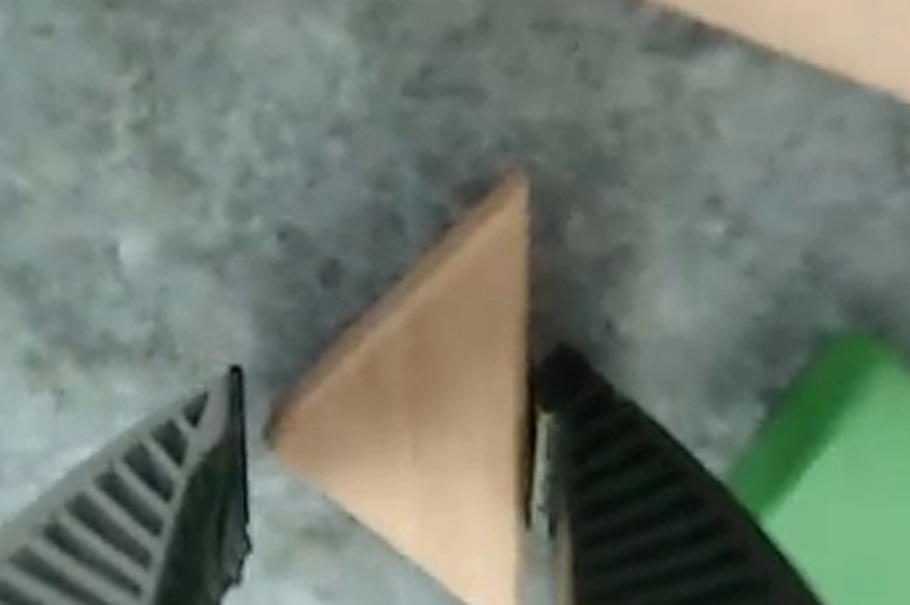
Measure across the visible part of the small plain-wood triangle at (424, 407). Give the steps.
Real span: about 2.6 cm
Edges: (282, 407), (529, 407)
Apparent span = 529 - 282 = 247 px
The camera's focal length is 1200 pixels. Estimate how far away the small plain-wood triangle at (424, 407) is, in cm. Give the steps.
Depth = focal length * real span / apparent span = 1200 * 2.6 / 247 = 12.6 cm
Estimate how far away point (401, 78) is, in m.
0.118
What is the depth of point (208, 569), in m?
0.106
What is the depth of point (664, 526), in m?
0.097
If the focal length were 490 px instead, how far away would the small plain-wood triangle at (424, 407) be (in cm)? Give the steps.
Depth = focal length * real span / apparent span = 490 * 2.6 / 247 = 5.2 cm
